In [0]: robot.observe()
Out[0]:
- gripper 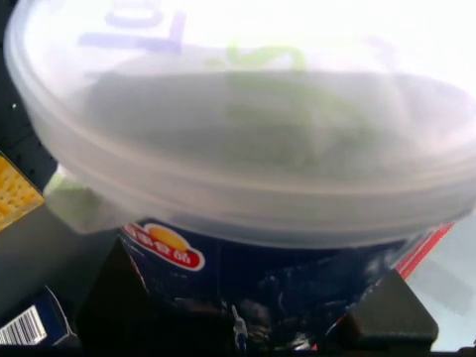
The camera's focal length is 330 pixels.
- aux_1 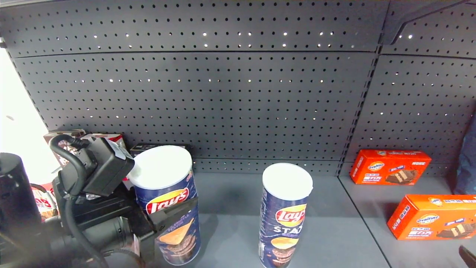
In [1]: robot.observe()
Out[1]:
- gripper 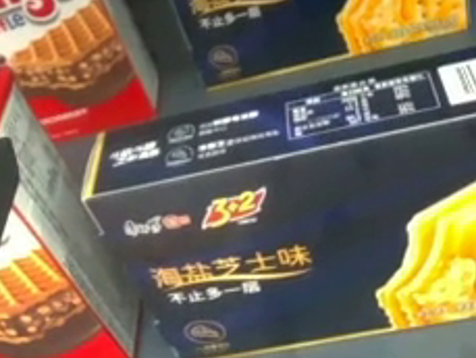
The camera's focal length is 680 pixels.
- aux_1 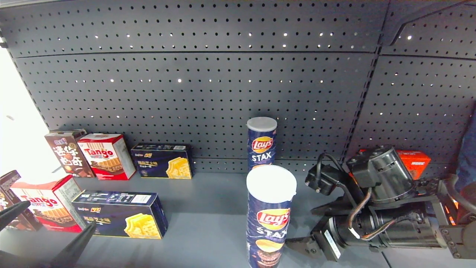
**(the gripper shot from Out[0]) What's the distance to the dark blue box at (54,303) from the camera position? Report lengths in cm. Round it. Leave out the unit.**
16

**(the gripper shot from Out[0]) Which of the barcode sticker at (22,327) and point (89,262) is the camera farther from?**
point (89,262)

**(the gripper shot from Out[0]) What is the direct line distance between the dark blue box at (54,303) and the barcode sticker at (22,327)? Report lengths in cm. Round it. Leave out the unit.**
2

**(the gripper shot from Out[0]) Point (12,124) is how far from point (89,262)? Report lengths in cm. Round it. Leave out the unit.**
15

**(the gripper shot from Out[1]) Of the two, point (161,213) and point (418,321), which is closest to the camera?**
point (161,213)

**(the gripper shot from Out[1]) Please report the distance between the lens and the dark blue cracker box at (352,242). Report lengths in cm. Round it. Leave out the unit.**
23

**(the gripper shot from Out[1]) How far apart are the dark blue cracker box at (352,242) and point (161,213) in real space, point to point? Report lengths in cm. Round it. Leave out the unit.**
7

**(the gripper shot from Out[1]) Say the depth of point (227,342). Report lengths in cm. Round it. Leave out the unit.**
28

